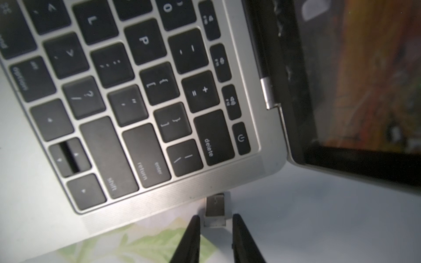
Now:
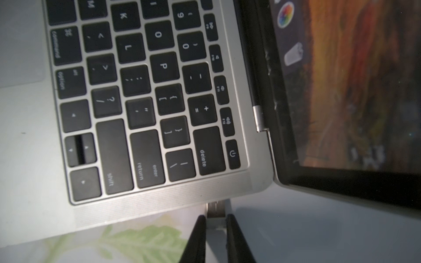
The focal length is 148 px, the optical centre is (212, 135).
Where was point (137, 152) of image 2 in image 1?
[134, 152]
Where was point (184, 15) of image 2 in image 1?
out of view
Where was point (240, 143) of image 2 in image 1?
[248, 125]
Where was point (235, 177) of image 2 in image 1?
[246, 162]
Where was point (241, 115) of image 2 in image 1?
[247, 91]
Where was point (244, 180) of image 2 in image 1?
[256, 163]
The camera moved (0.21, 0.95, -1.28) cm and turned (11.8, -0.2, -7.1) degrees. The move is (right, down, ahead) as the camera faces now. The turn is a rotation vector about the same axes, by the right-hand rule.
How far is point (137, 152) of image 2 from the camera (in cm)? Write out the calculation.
Same point in image 1: (134, 152)
Lens distortion: small
Corrected for the turn = (134, 152) rotated by (-11.8, 0.2, 7.1) degrees = (128, 174)
Disparity in y = 174 - 152 = 22 px
Pixels from centre = 174 - 135 = 39 px
Depth = (focal length * move down - pixels from centre * move ahead) / disparity = (148 * 0.95 - 39 * (-1.28)) / 22 = (140.6 - (-49.92)) / 22 = 190.52 / 22 = 8.7 cm
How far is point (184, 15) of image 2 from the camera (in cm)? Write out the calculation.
Same point in image 1: out of view, so can't triangulate
Depth ≈ 9.3 cm
